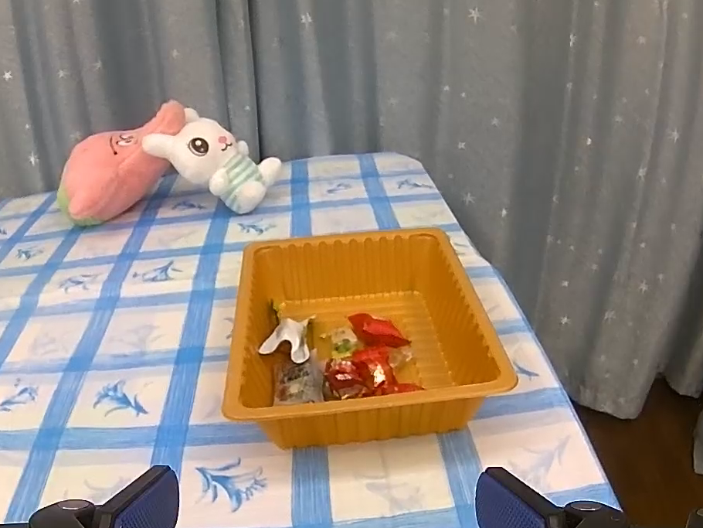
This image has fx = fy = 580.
After a left-right flip of the picture, where would the red snack packet at (x=374, y=330) sit relative to the pink plush: right or left?
left
If the image is read out row by row starting from the top, is the pink plush reached before the red snack packet at (x=374, y=330)?
yes
Answer true or false: the red snack packet at (x=374, y=330) is to the right of the pink plush.
true
Suppose both were swapped for identical balls at the same spots. Which ball would appear larger, the pink plush or the red snack packet at (x=374, y=330)?
the red snack packet
